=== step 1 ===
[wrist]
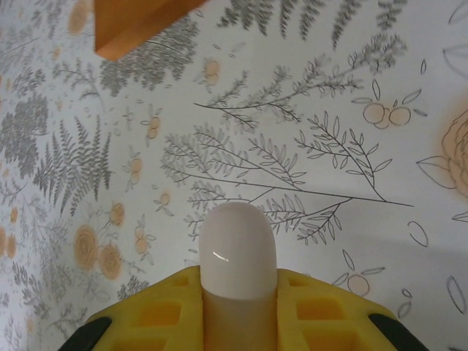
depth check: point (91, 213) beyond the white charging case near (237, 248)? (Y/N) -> Y.
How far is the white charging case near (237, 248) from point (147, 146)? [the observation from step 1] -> It comes to 16.5cm.
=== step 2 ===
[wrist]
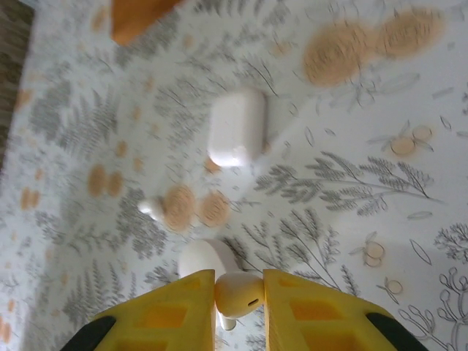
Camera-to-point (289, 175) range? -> I'd say 19.6cm.
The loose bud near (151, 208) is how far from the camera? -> 25.7cm or so.
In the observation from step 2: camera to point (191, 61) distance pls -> About 27.3cm.
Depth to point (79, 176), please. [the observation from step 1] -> Depth: 27.3cm.
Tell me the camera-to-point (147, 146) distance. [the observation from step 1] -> Depth: 21.7cm.
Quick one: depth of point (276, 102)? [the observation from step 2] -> About 21.1cm.
